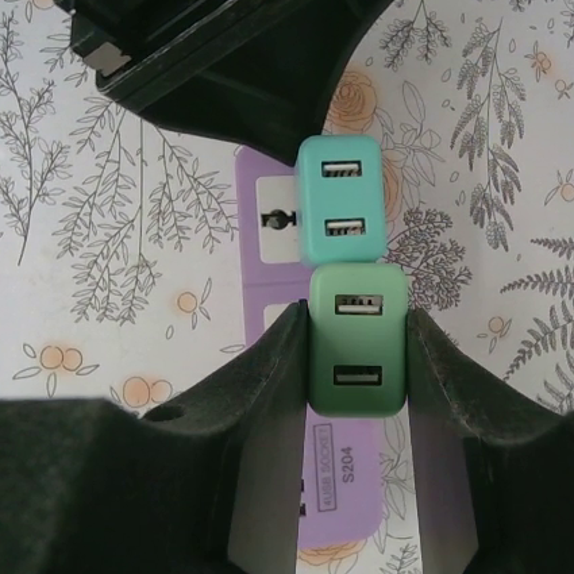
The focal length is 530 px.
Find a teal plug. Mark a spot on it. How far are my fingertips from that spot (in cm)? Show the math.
Where the fingertips would meet: pixel (359, 318), depth ≈ 14.9 cm
Teal plug: pixel (339, 199), depth ≈ 16.3 cm
Ahead = object depth - fingertip depth = 16.3 - 14.9 = 1.4 cm
Right of the fingertips ≈ -0.6 cm
Down from the fingertips ≈ -3.5 cm
Total distance = √(ahead² + right² + down²) = √(1.4² + (-0.6)² + (-3.5)²) = 3.8 cm
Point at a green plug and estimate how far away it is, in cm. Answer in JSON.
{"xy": [357, 347], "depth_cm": 13.6}
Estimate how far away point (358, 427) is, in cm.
20.8
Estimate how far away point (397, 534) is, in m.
0.240
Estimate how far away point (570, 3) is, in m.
0.261
